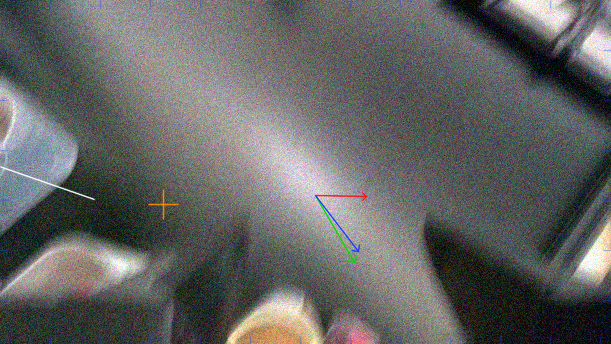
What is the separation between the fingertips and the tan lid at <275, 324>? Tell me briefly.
9.2 cm from the fingertips.
